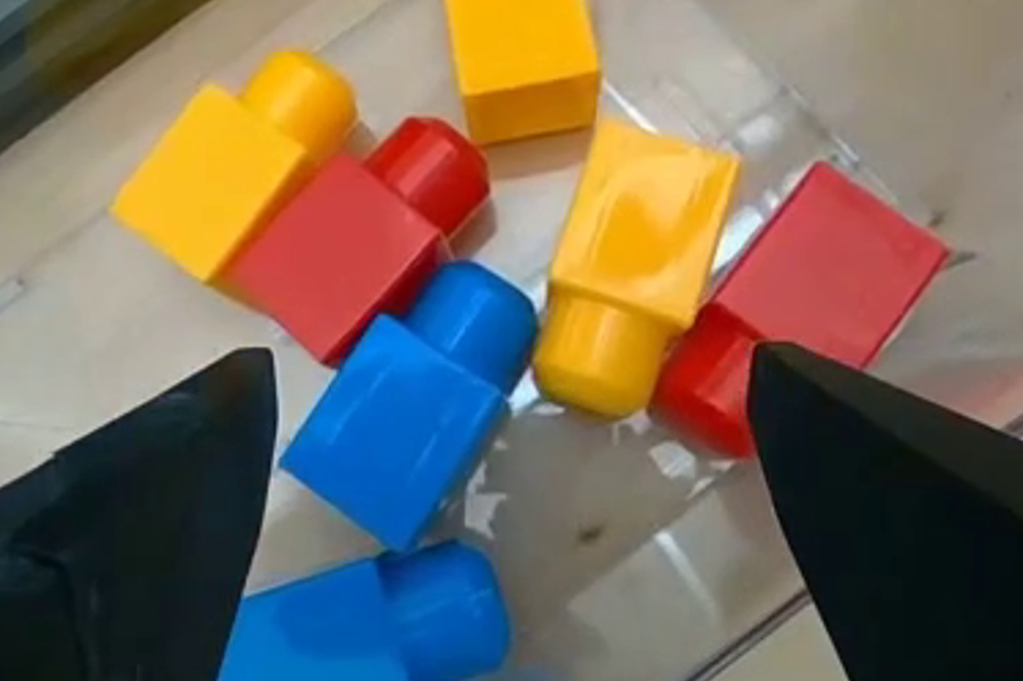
the small blue single-stud block @ (x=387, y=444) physical width (m): 0.033
real length of the small blue single-stud block @ (x=387, y=444) (m): 0.057
the small blue single-stud block @ (x=387, y=444) depth from viewpoint (m): 0.178
